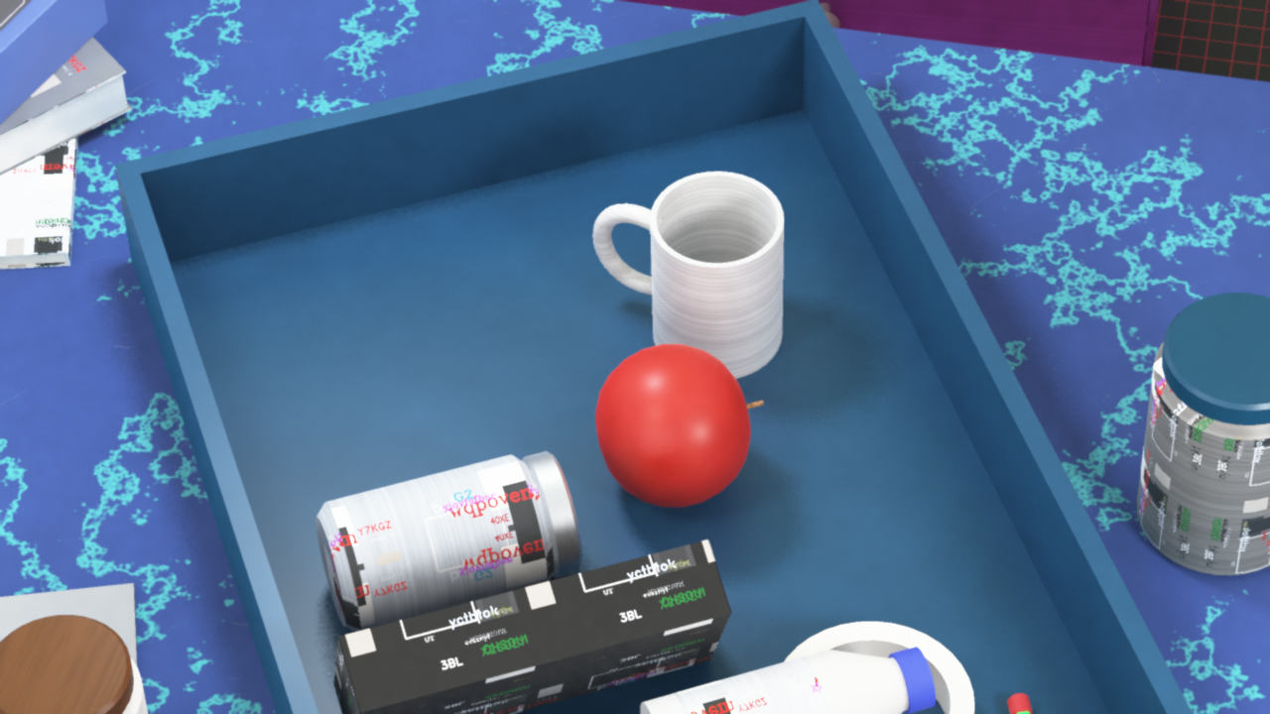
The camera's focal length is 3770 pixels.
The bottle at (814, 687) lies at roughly 1.78 meters from the camera.
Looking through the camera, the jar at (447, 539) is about 1.86 meters away.
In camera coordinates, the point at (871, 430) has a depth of 1.98 meters.
